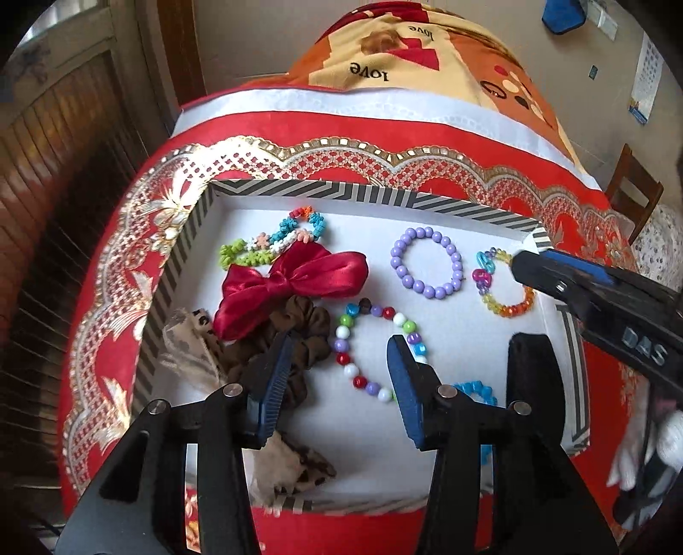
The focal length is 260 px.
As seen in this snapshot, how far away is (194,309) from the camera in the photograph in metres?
0.179

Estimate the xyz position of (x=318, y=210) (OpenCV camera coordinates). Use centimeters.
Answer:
(-1.8, -6.1, 23.0)

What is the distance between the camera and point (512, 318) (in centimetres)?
19.3

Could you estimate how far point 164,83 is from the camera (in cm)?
34.3

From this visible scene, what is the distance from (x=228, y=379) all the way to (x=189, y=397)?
0.046 meters

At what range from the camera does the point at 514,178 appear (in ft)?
0.833

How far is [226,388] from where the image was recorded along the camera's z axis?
7.7cm

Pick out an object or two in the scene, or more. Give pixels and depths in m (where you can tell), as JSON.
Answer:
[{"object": "multicoloured bead bracelet", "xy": [376, 346]}, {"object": "striped tray", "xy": [342, 192], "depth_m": 0.212}]

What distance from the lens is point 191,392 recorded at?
149mm

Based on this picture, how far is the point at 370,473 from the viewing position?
0.442 feet

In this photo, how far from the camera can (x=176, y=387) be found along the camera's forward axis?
0.482 feet

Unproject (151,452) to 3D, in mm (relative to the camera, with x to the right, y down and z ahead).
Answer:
(-51, 47, 46)

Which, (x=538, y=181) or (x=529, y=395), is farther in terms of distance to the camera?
(x=538, y=181)

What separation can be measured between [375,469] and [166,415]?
133 mm

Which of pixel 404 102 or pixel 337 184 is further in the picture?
pixel 404 102

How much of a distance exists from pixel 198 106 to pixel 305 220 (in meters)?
0.240

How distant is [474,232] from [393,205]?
0.090m

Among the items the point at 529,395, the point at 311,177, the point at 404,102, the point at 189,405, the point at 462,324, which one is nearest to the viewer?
the point at 189,405
